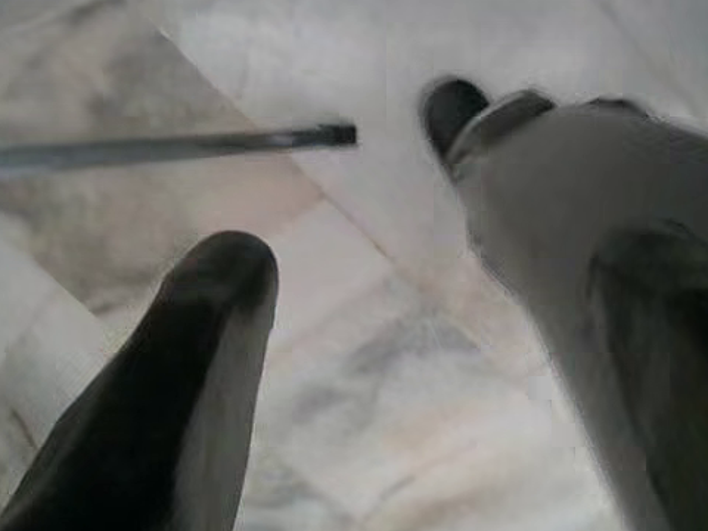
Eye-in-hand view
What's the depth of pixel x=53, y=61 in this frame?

About 590 millimetres

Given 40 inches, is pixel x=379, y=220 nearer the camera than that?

Yes

